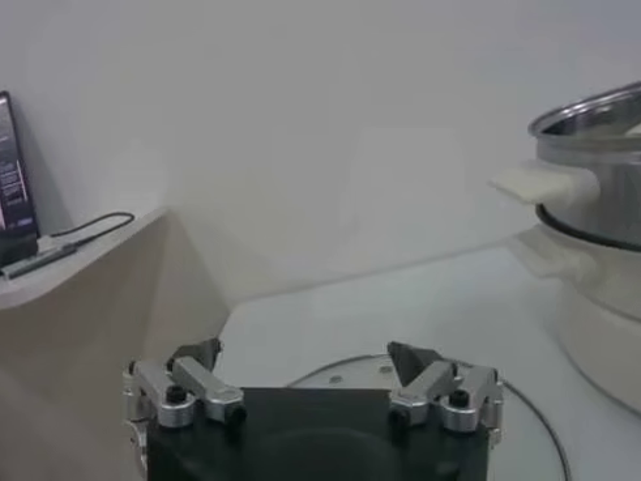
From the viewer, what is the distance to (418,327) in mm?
537

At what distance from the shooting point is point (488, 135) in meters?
0.660

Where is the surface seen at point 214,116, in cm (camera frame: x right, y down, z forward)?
(-17.3, -20.0, 69.2)

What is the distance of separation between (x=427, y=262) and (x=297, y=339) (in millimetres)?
260

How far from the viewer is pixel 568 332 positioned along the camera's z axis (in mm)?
402

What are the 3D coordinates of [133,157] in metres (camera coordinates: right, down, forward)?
(-0.324, -0.143, 0.724)

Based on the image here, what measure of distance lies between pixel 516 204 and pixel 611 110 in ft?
0.848

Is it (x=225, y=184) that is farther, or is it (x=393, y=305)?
(x=225, y=184)

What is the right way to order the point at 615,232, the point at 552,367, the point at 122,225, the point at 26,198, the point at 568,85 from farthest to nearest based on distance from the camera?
the point at 26,198 > the point at 568,85 > the point at 122,225 > the point at 552,367 > the point at 615,232

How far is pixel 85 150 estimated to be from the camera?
0.730 meters

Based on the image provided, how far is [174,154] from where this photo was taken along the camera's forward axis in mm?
716

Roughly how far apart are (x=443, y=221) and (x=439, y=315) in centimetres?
19.7

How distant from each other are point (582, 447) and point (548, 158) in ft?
0.714

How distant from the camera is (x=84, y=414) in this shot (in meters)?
0.885

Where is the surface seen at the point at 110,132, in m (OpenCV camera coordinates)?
(-0.362, -0.185, 0.717)

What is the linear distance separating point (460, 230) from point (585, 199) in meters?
0.396

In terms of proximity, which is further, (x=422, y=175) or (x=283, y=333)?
(x=422, y=175)

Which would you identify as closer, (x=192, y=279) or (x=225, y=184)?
(x=225, y=184)

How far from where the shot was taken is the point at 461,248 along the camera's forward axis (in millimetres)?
705

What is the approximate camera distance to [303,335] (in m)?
0.591

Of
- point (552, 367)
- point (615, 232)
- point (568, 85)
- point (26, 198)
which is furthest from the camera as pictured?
point (26, 198)

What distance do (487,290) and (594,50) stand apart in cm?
36.1

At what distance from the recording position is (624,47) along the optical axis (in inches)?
24.17
